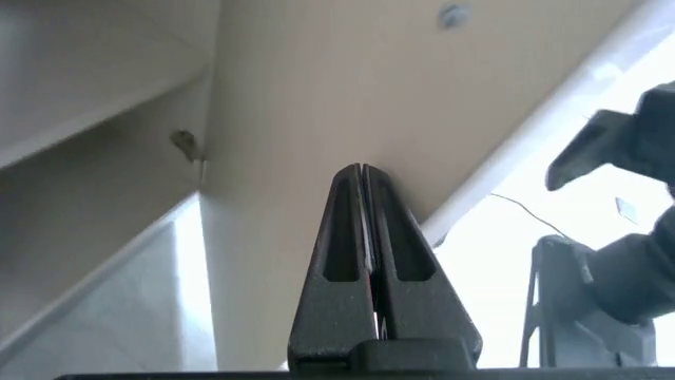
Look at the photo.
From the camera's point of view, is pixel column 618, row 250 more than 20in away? no
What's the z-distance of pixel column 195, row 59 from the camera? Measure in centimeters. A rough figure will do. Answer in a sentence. Pixel column 195, row 59 appears at a camera distance of 45cm.
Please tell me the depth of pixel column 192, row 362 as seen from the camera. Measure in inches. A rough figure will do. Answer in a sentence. The depth of pixel column 192, row 362 is 23in.
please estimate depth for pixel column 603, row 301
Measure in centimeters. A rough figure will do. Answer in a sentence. The distance between the lens and pixel column 603, row 301 is 34cm.
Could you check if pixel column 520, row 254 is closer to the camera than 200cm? yes
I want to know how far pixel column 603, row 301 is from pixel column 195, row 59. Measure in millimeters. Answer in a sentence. The 3D distance between pixel column 603, row 301 and pixel column 195, row 59 comes to 553mm.
